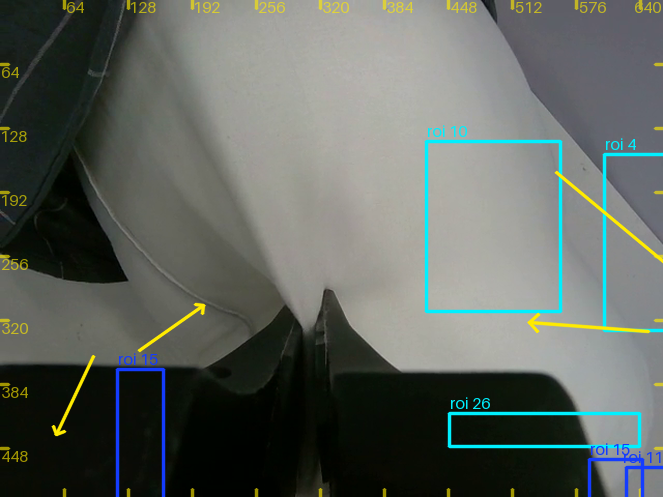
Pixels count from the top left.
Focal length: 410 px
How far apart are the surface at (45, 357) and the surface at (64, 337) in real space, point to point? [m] About 0.016 m.
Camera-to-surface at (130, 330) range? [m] About 0.286 m.
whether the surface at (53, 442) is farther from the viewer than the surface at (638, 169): No.
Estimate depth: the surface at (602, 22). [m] About 0.424 m.
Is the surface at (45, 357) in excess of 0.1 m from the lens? Yes.
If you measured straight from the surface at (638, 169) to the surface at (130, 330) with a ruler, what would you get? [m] About 0.580 m.
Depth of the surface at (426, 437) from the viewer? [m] About 0.032 m.
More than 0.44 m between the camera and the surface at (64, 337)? No.
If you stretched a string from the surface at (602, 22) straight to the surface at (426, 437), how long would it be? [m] About 0.546 m.
